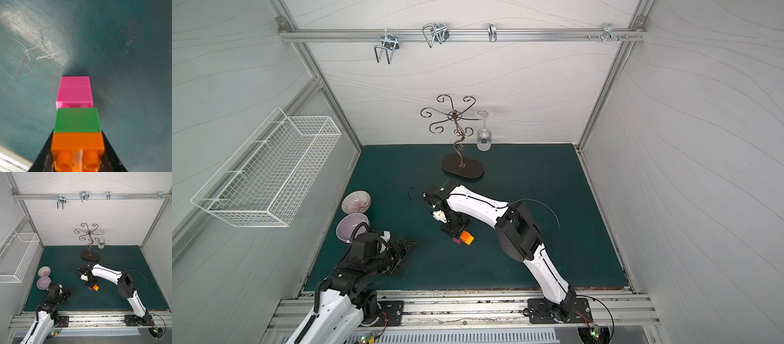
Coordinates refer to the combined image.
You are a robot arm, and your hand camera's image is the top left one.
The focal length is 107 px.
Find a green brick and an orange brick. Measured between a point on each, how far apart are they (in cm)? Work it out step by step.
Green brick: at (76, 120), depth ~ 8.0 cm
Orange brick: at (78, 144), depth ~ 6.8 cm
Offset in the image plane ~ 0.9 cm
Depth offset = 8.0 - 6.8 = 1.2 cm
Total distance = sqrt(offset in the image plane**2 + depth offset**2) = sqrt(0.9**2 + 1.2**2) = 1.5 cm
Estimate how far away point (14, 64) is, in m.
0.118
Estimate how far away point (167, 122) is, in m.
0.165
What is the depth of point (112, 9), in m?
0.094
